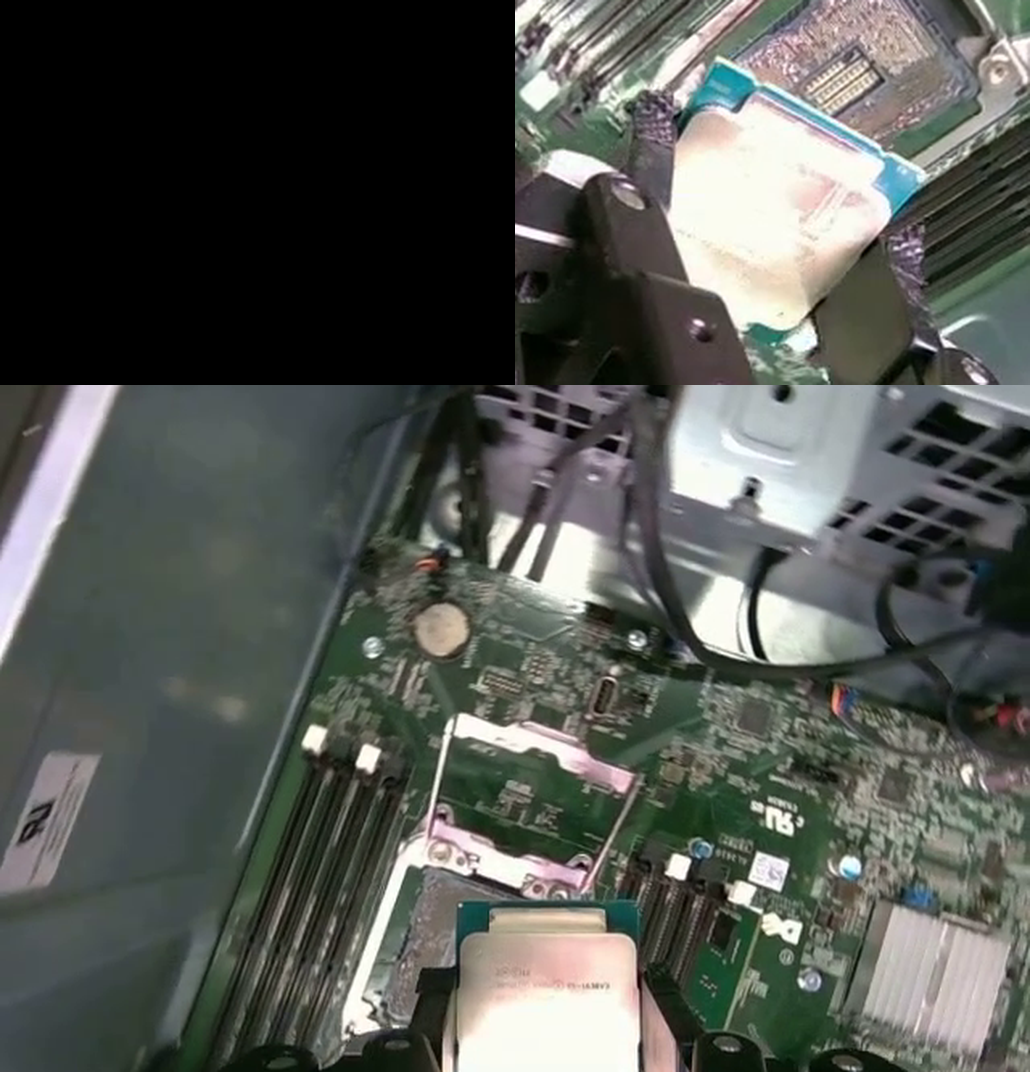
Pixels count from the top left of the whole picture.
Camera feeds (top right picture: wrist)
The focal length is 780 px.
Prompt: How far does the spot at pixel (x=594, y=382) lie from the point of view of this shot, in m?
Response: It's roughly 0.087 metres from the lens.

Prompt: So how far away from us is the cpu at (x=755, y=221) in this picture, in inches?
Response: It's 5.8 inches away.

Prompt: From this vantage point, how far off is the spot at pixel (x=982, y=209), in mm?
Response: Its depth is about 249 millimetres.

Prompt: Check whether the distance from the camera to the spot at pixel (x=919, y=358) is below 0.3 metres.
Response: Yes

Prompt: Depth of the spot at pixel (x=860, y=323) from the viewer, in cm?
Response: Somewhere near 14.4 centimetres.

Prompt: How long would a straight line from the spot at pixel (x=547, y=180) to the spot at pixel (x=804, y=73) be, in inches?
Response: 4.7 inches or so.

